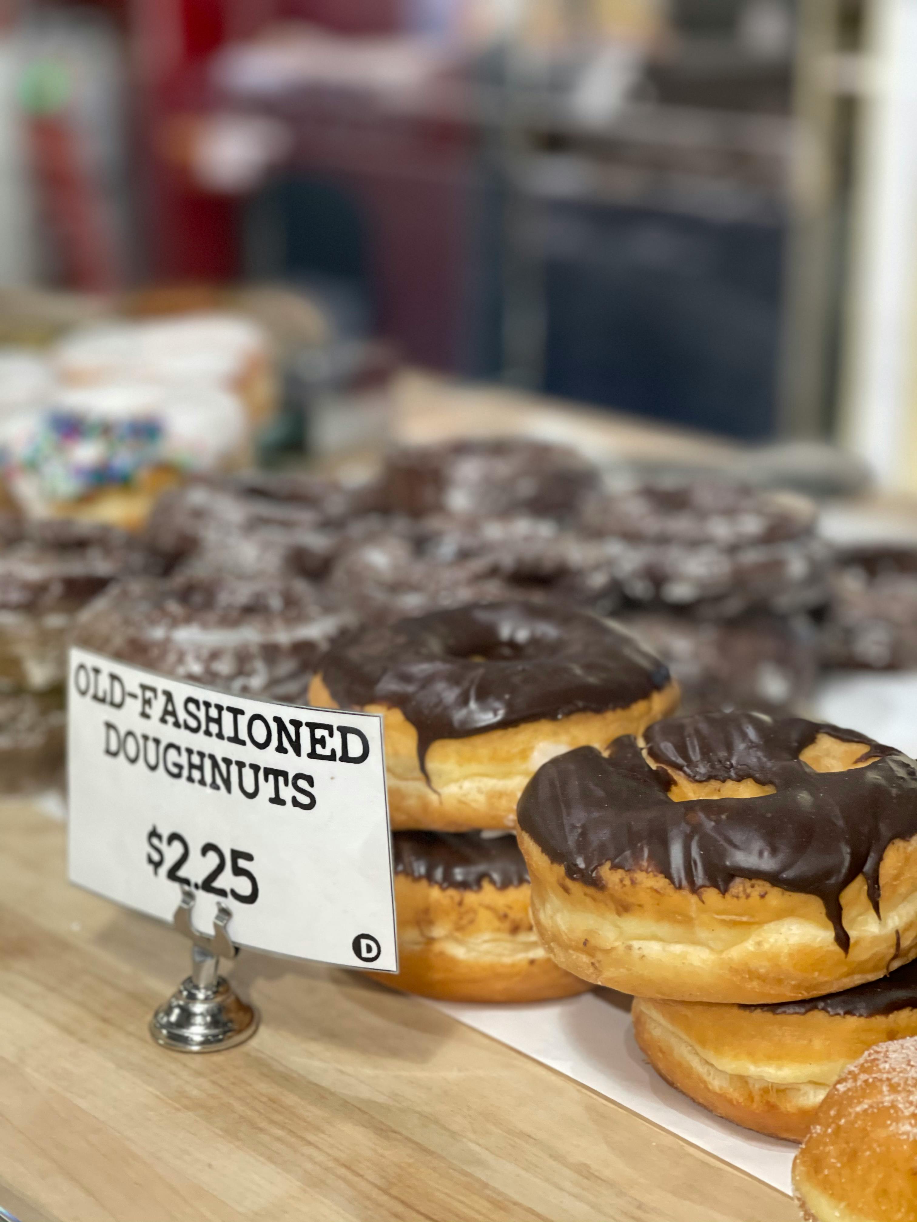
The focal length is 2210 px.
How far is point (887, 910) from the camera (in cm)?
47.6
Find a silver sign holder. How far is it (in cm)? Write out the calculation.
Location: (203, 993)
Opposite edges: (189, 887), (203, 1051)
Apparent size = sqrt((203 - 189)^2 + (1051 - 887)^2) = 165 px
Real size ≈ 4.0 cm
Distance = focal length * real size / apparent size = 2210 * 4.0 / 165 = 53.6 cm
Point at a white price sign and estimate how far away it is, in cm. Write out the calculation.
Location: (231, 813)
Opposite edges: (67, 720), (393, 901)
Apparent size = sqrt((393 - 67)^2 + (901 - 720)^2) = 373 px
Real size ≈ 9.0 cm
Distance = focal length * real size / apparent size = 2210 * 9.0 / 373 = 53.3 cm
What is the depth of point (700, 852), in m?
0.472
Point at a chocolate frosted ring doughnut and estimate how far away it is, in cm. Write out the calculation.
Location: (488, 702)
Opposite edges: (308, 702), (668, 672)
Apparent size = sqrt((668 - 308)^2 + (702 - 672)^2) = 361 px
Real size ≈ 8.8 cm
Distance = focal length * real size / apparent size = 2210 * 8.8 / 361 = 53.9 cm
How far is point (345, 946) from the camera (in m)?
0.521
